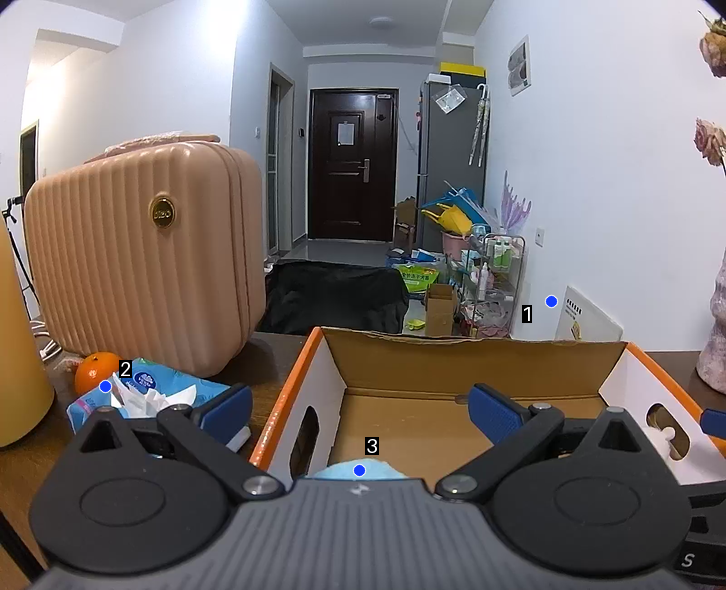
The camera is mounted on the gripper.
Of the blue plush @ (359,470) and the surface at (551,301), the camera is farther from the surface at (551,301).
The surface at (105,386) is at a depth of 216 millimeters.
